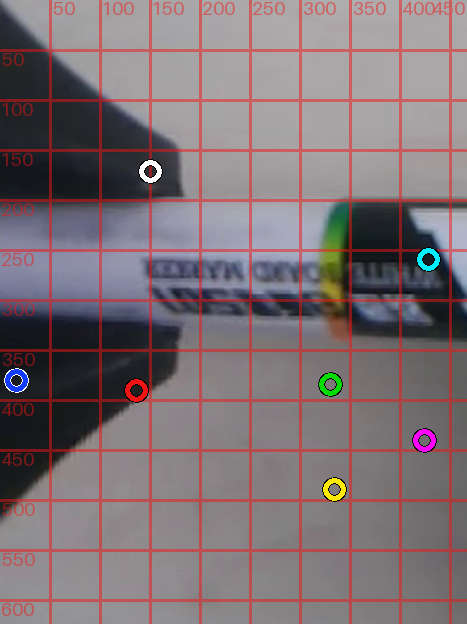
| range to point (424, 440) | 4.7 in |
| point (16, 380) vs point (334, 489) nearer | point (16, 380) |
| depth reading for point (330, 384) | 5.0 in |
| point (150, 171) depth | 4.2 in |
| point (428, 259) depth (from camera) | 3.4 in |
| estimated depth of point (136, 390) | 4.2 in |
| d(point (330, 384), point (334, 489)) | 0.5 in |
